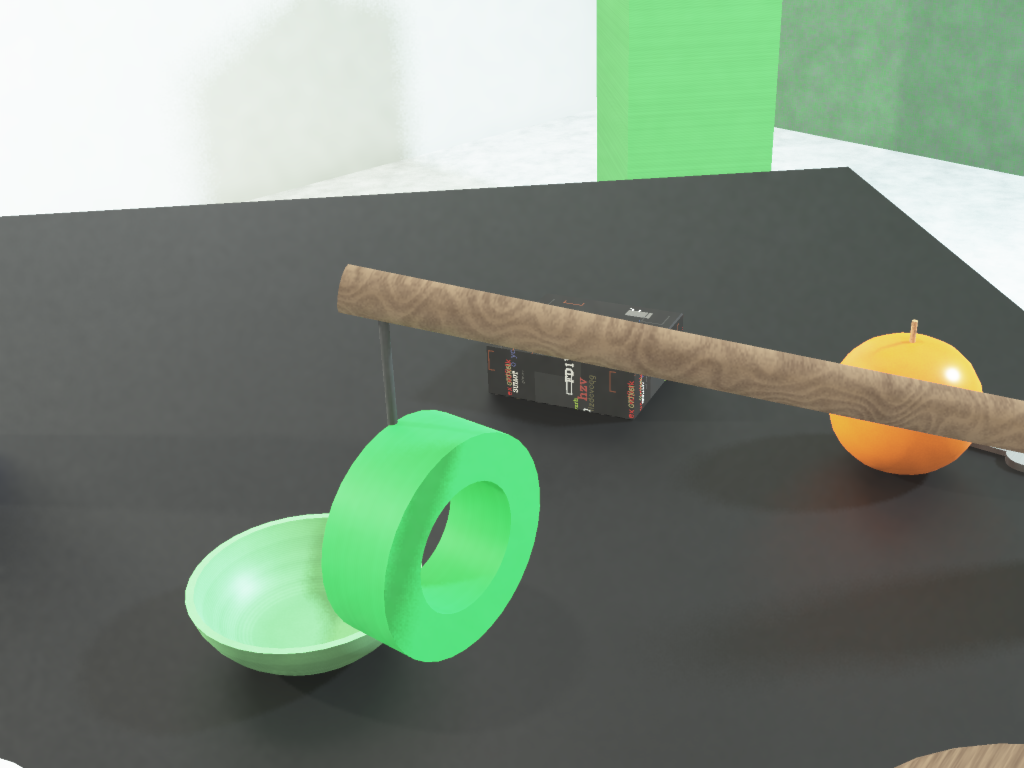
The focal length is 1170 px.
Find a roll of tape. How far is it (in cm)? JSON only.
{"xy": [402, 519], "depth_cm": 24.7}
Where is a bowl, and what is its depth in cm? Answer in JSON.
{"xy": [273, 601], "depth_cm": 46.4}
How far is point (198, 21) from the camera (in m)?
2.84
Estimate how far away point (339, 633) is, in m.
0.45
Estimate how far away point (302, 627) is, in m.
0.45
